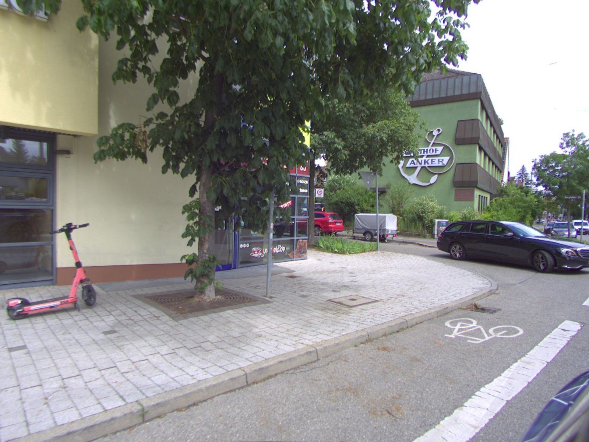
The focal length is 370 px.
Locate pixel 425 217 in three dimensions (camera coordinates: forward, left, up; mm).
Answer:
(24497, -8488, 228)

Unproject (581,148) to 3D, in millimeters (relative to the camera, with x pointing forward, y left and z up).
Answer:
(24301, -18060, 4414)

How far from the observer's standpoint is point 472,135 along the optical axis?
25.5 metres

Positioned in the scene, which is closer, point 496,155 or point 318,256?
point 318,256

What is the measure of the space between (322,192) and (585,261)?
1669 cm

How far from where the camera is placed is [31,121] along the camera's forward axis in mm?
5551

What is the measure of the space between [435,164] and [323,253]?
16.9m

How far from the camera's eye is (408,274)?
10009mm

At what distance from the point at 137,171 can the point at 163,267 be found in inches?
83.6

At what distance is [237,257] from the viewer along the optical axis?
1202 centimetres

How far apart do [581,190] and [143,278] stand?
94.0 feet

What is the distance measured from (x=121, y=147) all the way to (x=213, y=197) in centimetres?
197

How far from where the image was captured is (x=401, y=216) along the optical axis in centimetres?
2450

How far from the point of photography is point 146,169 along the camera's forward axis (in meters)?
7.71

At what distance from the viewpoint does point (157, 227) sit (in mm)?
7929

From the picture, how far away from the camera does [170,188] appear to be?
320 inches

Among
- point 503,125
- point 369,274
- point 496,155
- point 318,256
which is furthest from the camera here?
point 503,125

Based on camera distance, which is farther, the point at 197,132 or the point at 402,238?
the point at 402,238

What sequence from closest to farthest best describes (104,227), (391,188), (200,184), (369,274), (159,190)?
(200,184) < (104,227) < (159,190) < (369,274) < (391,188)

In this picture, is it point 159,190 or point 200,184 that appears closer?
point 200,184

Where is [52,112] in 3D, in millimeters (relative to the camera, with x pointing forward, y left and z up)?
(5760, 3995, 1725)

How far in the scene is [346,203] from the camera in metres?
26.7

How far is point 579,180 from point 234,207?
24.9m
